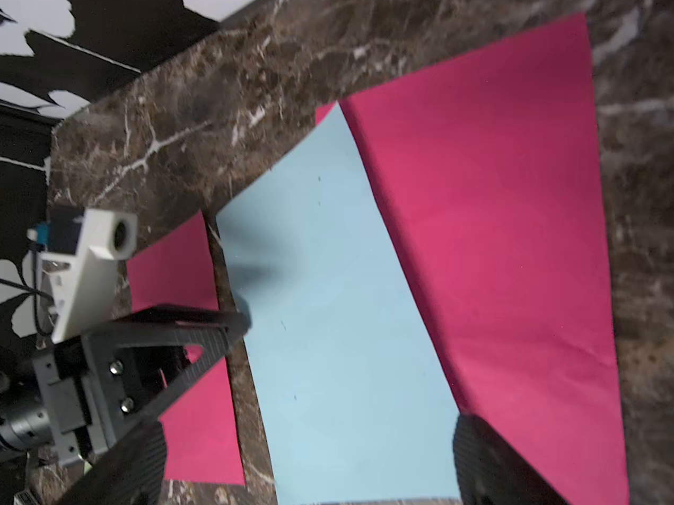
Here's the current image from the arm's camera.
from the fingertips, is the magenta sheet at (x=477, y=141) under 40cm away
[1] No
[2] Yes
[2] Yes
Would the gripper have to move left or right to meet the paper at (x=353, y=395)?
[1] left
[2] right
[2] right
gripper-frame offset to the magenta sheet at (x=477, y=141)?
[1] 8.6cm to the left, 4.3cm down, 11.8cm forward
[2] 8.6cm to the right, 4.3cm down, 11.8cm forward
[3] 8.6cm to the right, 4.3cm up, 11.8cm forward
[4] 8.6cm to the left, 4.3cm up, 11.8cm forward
[3] 8.6cm to the right, 4.3cm up, 11.8cm forward
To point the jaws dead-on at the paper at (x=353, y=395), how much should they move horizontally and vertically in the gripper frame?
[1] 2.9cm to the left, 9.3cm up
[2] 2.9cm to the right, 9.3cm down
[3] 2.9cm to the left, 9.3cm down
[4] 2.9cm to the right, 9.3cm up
[2] 2.9cm to the right, 9.3cm down
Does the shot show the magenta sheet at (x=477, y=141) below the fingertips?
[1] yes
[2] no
[2] no
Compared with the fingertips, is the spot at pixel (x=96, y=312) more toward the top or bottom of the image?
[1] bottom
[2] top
[2] top
